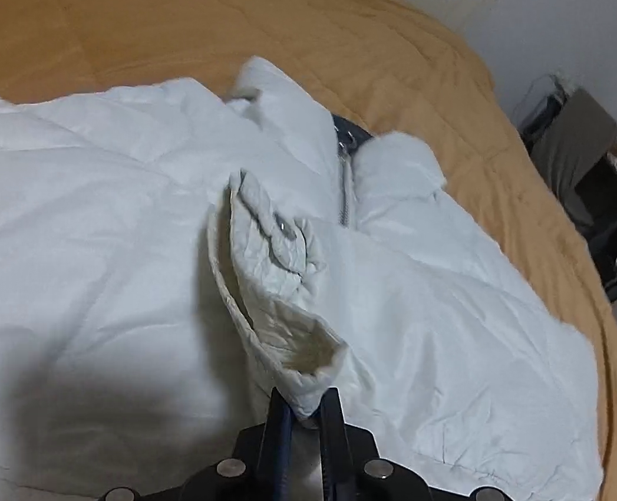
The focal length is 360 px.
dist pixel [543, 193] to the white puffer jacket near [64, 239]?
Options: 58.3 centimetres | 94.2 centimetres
94.2 centimetres
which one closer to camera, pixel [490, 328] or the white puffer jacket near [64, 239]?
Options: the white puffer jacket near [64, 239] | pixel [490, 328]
the white puffer jacket near [64, 239]
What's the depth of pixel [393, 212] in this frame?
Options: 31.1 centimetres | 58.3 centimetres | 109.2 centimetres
31.1 centimetres
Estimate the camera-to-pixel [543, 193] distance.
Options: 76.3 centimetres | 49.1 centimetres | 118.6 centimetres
76.3 centimetres
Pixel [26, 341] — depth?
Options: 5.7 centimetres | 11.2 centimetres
11.2 centimetres
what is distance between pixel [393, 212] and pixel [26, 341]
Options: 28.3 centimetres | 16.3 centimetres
28.3 centimetres
